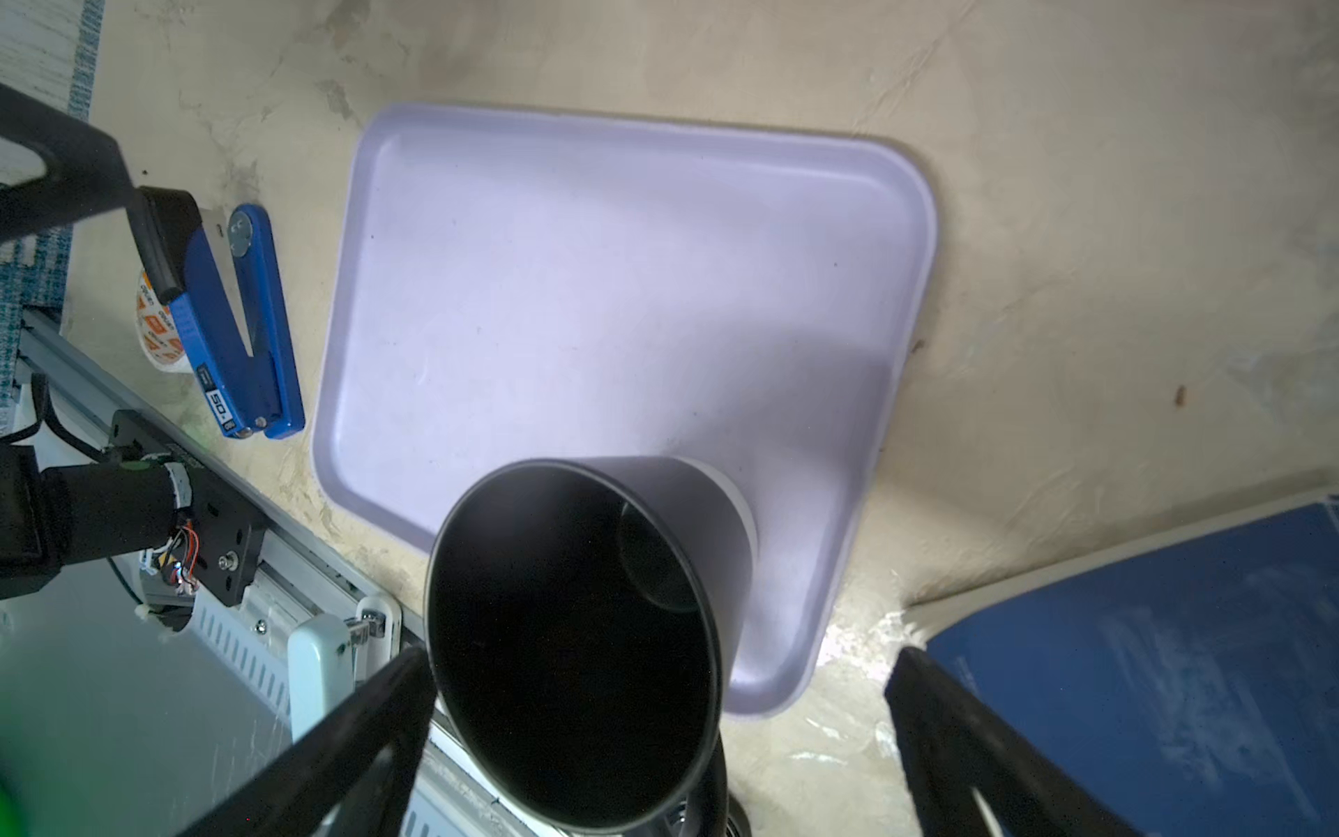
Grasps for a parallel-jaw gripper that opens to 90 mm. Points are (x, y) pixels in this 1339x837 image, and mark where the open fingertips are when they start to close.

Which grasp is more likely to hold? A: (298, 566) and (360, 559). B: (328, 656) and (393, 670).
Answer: B

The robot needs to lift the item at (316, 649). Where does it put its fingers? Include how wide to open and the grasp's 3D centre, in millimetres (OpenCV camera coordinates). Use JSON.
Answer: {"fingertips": [[324, 596], [395, 697]], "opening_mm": 73, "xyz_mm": [-176, 126, 272]}

